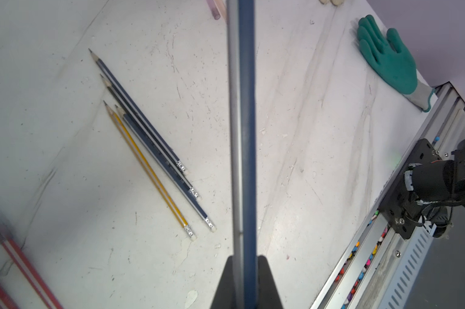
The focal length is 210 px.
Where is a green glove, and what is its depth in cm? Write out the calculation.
Pixel: (386, 57)
Edges: (364, 17), (420, 108)
Span in the image = √((420 - 364)² + (108 - 17)²) = 107 px
Real span ≈ 22.1 cm
Depth = focal length × real span / span in the image = 210 × 22.1 / 107 = 43.4 cm
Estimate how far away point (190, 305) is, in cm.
23.1
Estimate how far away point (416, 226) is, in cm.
37.0
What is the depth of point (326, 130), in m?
0.354
